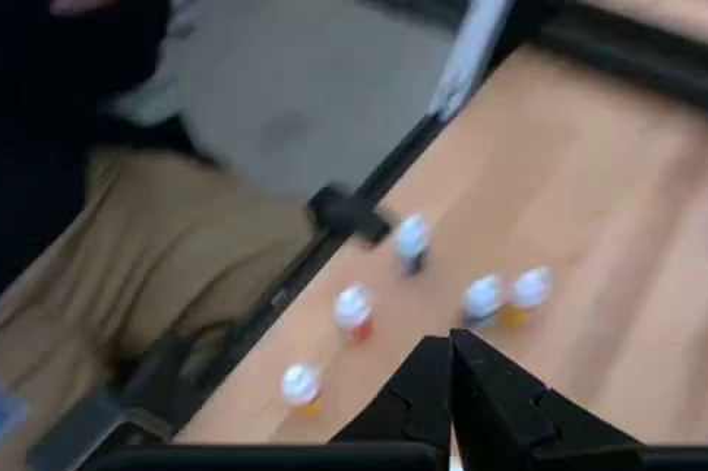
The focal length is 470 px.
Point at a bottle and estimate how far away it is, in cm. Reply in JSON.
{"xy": [302, 382], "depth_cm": 23.5}
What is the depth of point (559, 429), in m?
0.062
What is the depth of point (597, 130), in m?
0.368
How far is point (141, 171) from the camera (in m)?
0.628
